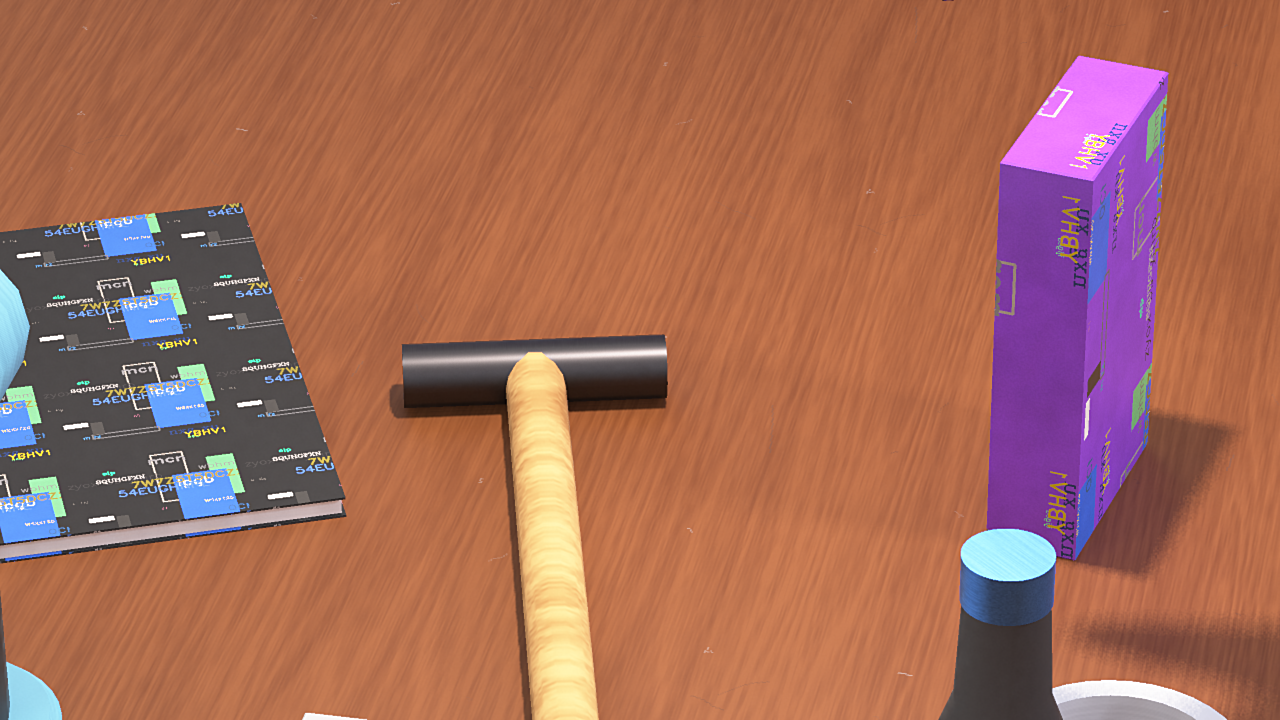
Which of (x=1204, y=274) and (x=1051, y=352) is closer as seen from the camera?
(x=1051, y=352)

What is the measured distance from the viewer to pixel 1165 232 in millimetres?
2220

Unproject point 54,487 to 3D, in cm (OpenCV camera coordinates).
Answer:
(-23.7, 5.2, 202.8)

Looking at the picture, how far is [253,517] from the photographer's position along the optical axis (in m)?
2.02

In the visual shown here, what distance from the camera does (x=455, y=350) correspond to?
2.09m

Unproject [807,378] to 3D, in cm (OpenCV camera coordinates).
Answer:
(7.1, 0.8, 211.6)

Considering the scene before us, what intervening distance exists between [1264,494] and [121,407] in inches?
18.61

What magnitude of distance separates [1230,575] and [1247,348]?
176 mm

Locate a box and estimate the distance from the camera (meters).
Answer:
(1076, 301), 1.935 meters

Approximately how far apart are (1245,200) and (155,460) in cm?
52.2

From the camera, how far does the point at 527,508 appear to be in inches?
78.31

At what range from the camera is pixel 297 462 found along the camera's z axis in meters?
2.04

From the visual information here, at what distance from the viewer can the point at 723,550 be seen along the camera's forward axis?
2003mm

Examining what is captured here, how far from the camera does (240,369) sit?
6.909 ft

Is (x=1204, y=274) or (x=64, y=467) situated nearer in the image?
(x=64, y=467)

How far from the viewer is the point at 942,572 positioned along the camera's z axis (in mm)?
1989

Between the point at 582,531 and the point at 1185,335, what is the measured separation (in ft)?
0.98
